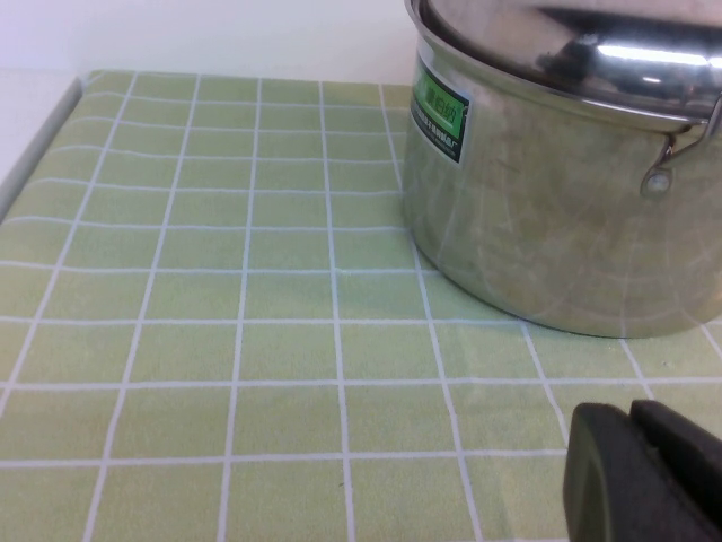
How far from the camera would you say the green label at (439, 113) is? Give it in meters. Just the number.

0.343

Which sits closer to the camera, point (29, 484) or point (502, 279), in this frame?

point (29, 484)

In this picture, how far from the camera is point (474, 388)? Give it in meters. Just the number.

0.332

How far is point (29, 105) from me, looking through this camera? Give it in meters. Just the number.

0.536

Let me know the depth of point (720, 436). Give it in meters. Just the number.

0.317

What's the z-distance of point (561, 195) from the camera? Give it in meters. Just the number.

0.312

